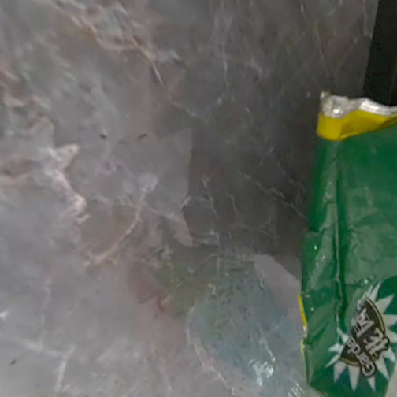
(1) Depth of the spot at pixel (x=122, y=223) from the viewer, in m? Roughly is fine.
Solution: 0.14 meters.
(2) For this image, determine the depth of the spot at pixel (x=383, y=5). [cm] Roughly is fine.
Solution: 16 centimeters.
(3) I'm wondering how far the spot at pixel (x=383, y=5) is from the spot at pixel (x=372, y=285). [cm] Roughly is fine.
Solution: 8 centimeters.
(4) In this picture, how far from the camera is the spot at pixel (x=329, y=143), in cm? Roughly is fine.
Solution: 13 centimeters.
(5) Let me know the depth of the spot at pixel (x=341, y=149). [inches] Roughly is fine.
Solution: 5 inches.
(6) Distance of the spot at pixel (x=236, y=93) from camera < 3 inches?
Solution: No.
